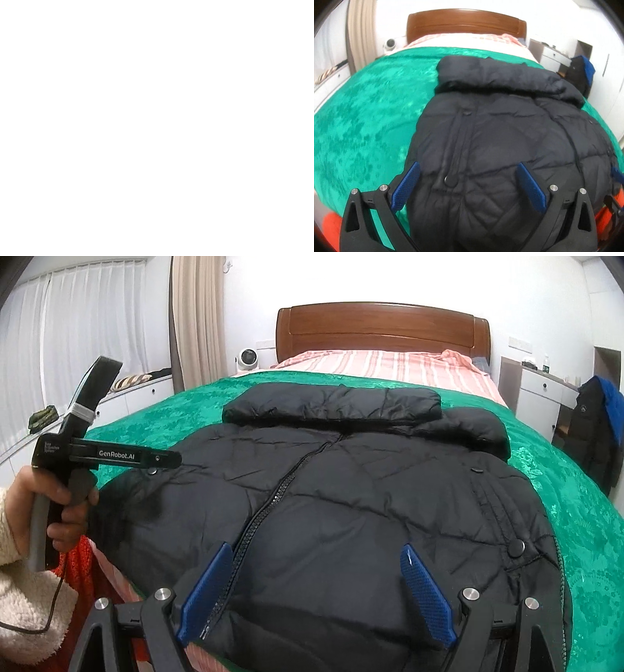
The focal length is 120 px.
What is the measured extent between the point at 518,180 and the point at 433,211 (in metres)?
0.092

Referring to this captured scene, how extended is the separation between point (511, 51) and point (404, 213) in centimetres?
157.2

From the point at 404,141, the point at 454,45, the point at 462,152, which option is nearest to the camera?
the point at 462,152

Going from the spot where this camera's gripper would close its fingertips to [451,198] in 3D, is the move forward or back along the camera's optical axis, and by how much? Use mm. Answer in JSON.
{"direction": "back", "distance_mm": 27}

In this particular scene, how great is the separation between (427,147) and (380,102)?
0.221m

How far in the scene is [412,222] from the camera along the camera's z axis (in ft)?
0.258

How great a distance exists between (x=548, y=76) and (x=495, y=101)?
0.668 feet

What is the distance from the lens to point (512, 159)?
125 mm

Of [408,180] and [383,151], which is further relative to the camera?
[383,151]

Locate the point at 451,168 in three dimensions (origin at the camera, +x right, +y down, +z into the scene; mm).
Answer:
(-18, 43, 121)

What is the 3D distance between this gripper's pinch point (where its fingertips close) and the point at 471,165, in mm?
9

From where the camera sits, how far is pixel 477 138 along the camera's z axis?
5.87 inches

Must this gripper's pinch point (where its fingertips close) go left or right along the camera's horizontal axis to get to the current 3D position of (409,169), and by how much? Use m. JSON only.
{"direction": "left", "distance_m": 0.051}

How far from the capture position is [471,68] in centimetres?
25.8

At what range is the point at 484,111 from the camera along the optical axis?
192 millimetres

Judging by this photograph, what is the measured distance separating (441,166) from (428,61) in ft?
1.756

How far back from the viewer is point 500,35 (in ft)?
4.092

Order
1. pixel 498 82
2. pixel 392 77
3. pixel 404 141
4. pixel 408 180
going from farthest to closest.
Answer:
1. pixel 392 77
2. pixel 498 82
3. pixel 404 141
4. pixel 408 180

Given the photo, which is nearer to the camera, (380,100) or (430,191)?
(430,191)

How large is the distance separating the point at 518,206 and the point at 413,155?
0.134 m

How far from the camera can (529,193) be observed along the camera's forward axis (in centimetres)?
7.7

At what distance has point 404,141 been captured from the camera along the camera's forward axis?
6.74 inches

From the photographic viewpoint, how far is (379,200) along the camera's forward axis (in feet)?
0.155

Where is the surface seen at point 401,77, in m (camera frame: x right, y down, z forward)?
(-0.237, -0.182, 0.342)

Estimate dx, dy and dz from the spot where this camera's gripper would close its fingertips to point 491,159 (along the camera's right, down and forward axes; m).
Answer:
(0.027, 0.000, -0.004)

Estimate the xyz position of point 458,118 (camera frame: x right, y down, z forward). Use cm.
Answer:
(-1.4, -1.6, 17.9)
